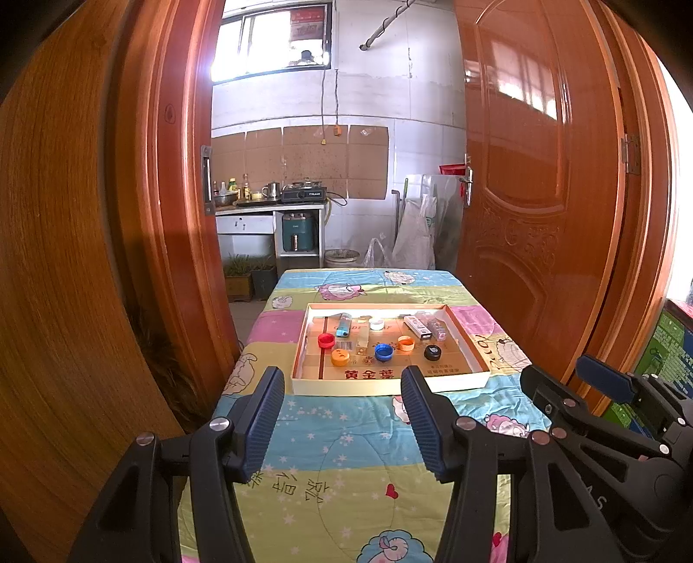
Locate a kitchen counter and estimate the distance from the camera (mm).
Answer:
(269, 208), 1674 mm

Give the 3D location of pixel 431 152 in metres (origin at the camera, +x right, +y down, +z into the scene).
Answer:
(0.766, -1.319, 1.977)

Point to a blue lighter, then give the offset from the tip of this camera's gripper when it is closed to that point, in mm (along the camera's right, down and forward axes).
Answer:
(343,325), offset (-1, 8, 374)

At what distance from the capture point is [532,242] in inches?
26.67

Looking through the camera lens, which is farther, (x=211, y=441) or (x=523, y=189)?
(x=523, y=189)

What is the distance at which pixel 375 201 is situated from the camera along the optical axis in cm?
216.6

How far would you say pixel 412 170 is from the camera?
80.93 inches

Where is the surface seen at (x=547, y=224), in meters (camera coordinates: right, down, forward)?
(0.600, -0.234, 0.592)

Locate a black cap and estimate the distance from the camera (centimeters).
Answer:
(432, 352), 43.0 centimeters

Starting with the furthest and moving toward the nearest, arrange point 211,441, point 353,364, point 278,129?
1. point 278,129
2. point 353,364
3. point 211,441

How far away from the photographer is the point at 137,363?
19.9 centimetres

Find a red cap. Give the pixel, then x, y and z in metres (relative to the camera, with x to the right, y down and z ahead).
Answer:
(326,340), at (-0.032, 0.067, 0.469)

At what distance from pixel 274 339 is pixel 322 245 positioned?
4.978ft

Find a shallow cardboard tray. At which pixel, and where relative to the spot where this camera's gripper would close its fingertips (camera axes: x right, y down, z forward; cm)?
[466, 381], offset (18.3, 8.3, 22.7)

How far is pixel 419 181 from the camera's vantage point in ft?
6.879

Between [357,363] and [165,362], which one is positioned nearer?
[165,362]

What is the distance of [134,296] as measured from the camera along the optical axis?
0.251m

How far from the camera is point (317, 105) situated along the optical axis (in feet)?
5.862

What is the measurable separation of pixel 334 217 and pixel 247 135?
1102 mm

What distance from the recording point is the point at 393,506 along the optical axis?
216 millimetres

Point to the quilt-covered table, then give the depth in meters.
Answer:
(347, 433), 0.308 meters

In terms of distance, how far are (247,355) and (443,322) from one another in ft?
1.296

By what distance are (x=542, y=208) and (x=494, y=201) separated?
28.5 centimetres
